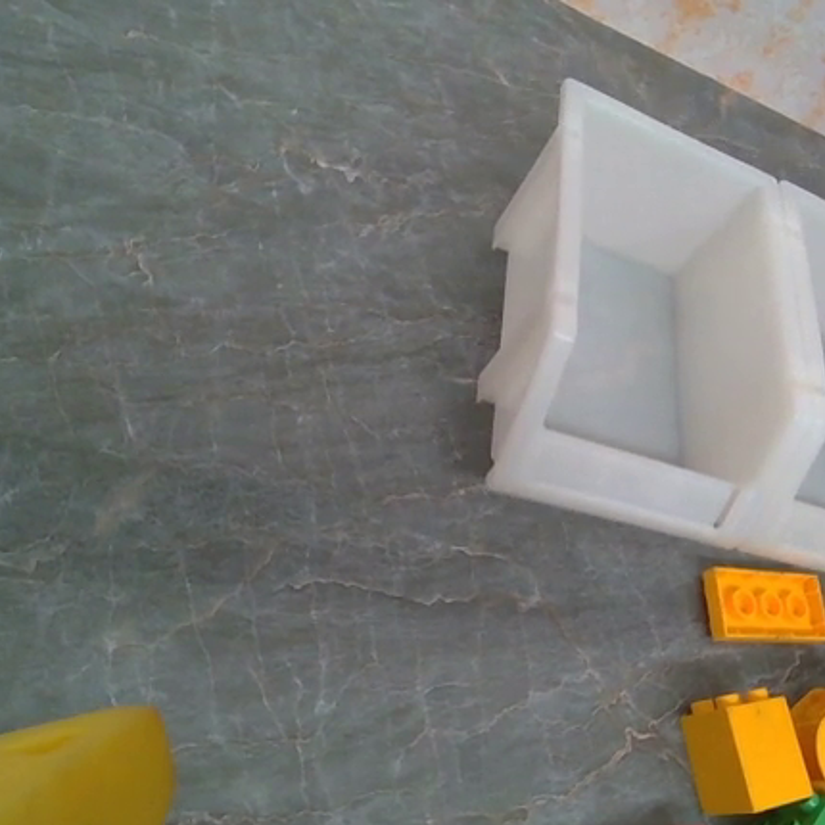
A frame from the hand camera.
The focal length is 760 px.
Q1. Does the left half of the photo contain less or more of the orange plate at pixel (766, 603) than the right half?
Options: less | more
A1. less

Q2. With col = int(2 * x / width), which index would the yellow brick at pixel (745, 753) get, column 0 or column 1?
Options: column 0 | column 1
A2. column 1

